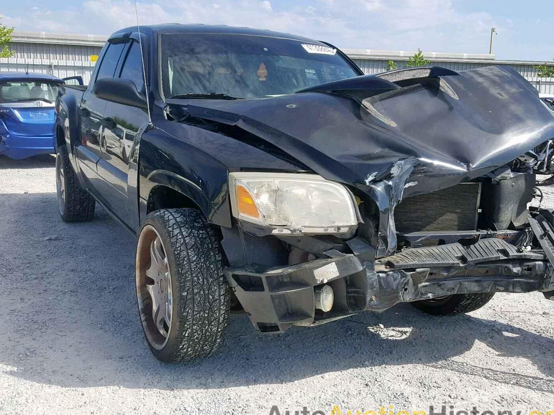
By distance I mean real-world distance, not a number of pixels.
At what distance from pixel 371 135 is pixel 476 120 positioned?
554 millimetres

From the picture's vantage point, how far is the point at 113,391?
2.62 metres

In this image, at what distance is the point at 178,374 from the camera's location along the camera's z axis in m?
2.78

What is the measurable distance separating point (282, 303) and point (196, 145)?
0.85 m

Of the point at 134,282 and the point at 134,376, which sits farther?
the point at 134,282

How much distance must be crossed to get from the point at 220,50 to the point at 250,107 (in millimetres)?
1129

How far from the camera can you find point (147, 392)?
2607 mm

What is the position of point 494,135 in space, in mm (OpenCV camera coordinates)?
(1015, -336, 2616)

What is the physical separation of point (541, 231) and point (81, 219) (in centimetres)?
462

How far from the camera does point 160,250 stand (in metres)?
2.90

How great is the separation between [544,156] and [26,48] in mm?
26085

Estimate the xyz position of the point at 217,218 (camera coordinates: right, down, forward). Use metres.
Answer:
(-0.26, 0.05, 2.44)

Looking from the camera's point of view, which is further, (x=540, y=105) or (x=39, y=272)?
(x=39, y=272)

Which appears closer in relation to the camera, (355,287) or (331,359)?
(355,287)

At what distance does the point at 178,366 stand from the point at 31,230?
350cm

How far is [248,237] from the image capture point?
2.44 meters

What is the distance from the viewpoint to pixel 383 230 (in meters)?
2.34

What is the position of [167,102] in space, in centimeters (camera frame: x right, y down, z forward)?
(-63, -60, 327)

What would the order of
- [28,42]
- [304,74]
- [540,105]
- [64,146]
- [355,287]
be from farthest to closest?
[28,42], [64,146], [304,74], [540,105], [355,287]

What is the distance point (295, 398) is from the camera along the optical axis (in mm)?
2563

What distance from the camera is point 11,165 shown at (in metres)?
10.4

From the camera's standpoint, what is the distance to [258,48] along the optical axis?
3823 millimetres

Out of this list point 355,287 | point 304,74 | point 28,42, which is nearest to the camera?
point 355,287
